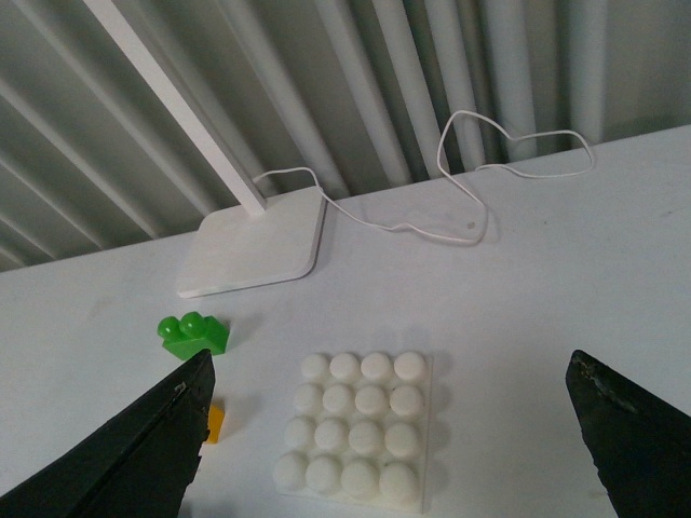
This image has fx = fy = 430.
* **camera range to the spot at pixel (534, 147):** 507 millimetres.
* **depth reading for the spot at pixel (351, 188):** 636 millimetres.
* **closer one (the spot at pixel (306, 147), the spot at pixel (637, 253)):** The spot at pixel (637, 253).
* **the spot at pixel (550, 359)/the spot at pixel (612, 69) farther from lens:** The spot at pixel (612, 69).
